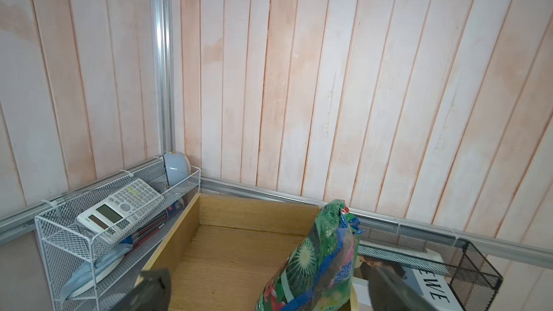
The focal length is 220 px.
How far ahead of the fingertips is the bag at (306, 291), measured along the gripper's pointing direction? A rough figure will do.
10 centimetres
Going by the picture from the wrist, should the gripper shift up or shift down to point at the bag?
Down
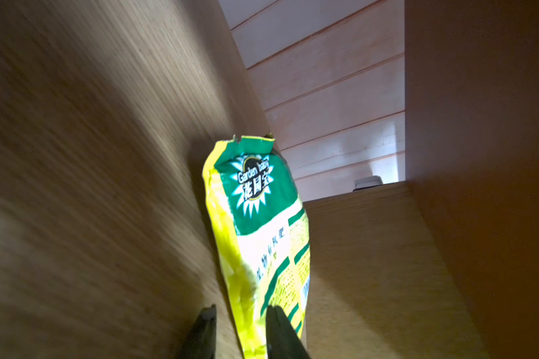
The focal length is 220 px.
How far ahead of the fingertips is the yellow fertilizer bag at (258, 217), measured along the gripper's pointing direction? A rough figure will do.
4 centimetres
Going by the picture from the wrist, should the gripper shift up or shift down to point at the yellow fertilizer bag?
Up
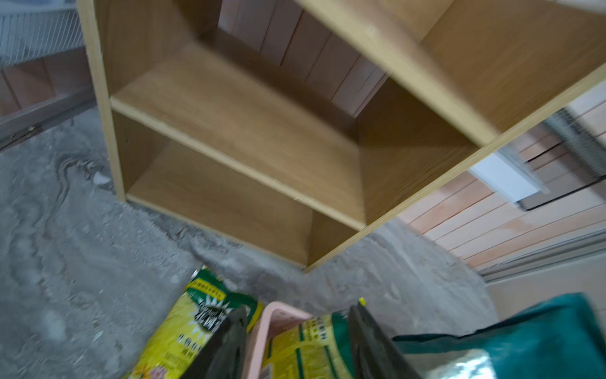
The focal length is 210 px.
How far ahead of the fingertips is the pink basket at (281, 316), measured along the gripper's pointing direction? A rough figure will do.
12 centimetres
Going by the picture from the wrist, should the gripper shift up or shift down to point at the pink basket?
Down
